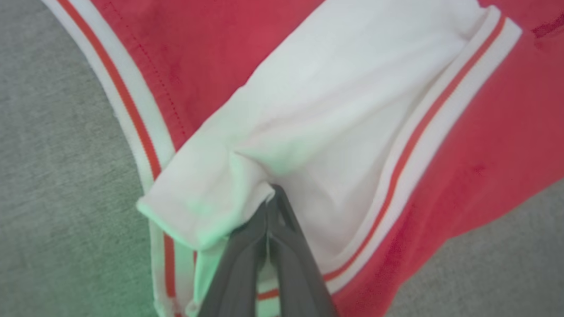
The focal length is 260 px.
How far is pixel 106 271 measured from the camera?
0.309ft

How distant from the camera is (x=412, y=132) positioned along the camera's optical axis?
0.338 feet

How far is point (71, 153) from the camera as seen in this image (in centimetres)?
9.4

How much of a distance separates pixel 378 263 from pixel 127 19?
13.7 centimetres

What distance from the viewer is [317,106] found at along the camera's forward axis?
0.324 ft

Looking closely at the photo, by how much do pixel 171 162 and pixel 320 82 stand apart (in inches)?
2.54

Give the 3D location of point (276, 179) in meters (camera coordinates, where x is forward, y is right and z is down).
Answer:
(0.099, -0.002, 0.008)

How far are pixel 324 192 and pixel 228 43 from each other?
0.07 meters

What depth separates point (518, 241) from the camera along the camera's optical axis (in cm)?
11.2

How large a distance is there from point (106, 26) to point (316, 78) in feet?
0.28

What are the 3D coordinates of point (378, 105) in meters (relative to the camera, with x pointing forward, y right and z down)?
(0.101, 0.038, -0.021)

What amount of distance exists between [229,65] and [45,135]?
0.08 metres

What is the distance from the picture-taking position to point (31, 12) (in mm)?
94

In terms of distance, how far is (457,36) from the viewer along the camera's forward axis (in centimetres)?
10.8

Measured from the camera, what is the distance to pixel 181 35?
99 millimetres

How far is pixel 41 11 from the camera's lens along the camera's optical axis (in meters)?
0.09

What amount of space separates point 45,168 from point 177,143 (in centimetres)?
5.2

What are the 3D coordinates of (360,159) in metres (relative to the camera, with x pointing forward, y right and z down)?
(0.103, 0.031, 0.000)
